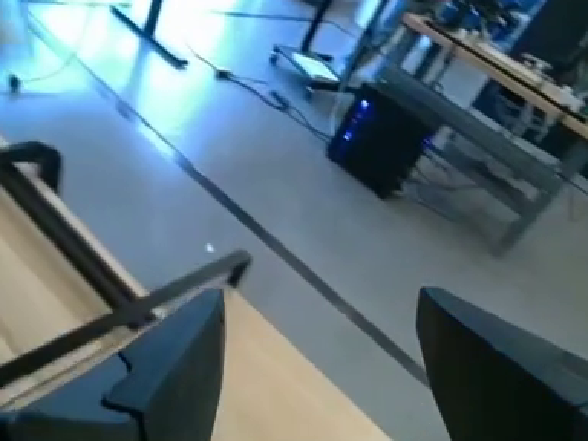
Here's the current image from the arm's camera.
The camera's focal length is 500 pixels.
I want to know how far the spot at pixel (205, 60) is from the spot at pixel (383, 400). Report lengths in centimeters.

Best guess: 250.3 cm.

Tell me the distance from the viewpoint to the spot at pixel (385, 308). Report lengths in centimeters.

209.9 cm from the camera.

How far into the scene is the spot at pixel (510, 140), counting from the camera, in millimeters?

The depth is 2899 mm.

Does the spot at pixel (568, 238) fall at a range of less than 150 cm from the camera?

No.

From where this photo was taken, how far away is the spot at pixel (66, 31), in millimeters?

About 2834 mm from the camera.

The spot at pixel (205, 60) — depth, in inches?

The depth is 130.7 in.

